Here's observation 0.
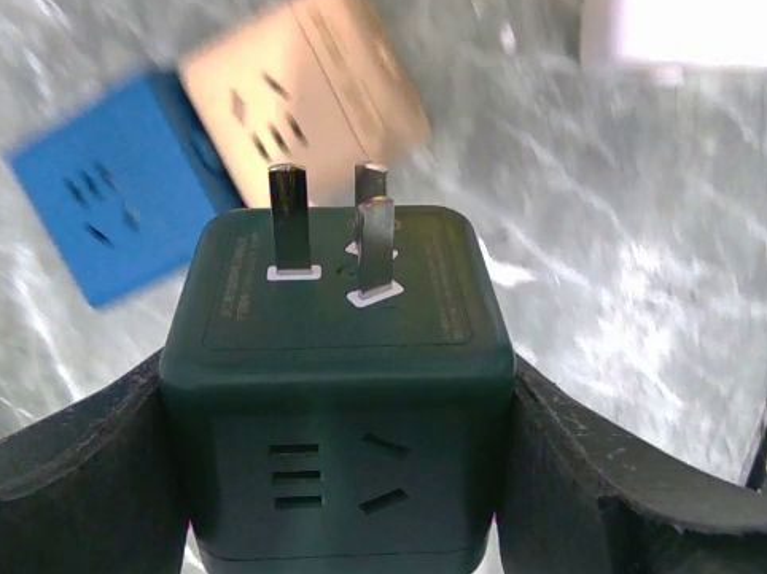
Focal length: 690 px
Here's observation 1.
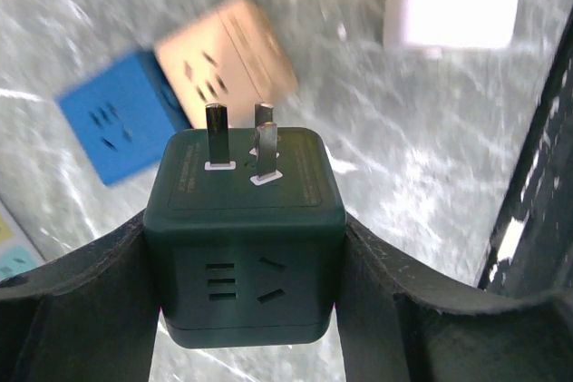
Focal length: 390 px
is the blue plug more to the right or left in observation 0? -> left
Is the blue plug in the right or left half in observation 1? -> left
